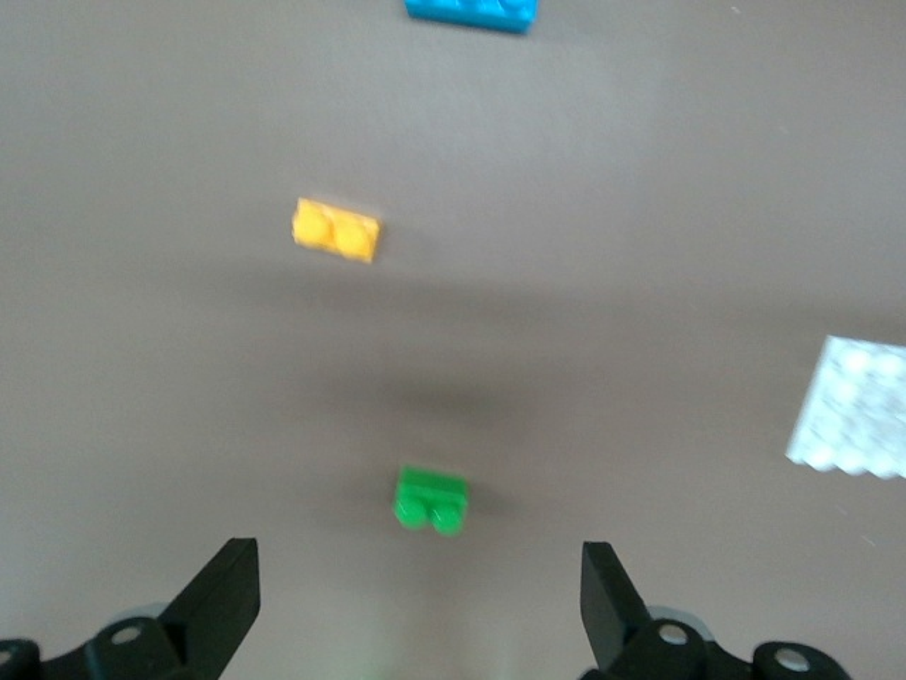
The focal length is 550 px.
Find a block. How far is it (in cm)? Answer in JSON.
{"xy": [341, 233], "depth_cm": 42.6}
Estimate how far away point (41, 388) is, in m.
0.508
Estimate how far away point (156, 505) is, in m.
0.549
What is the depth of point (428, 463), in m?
0.540
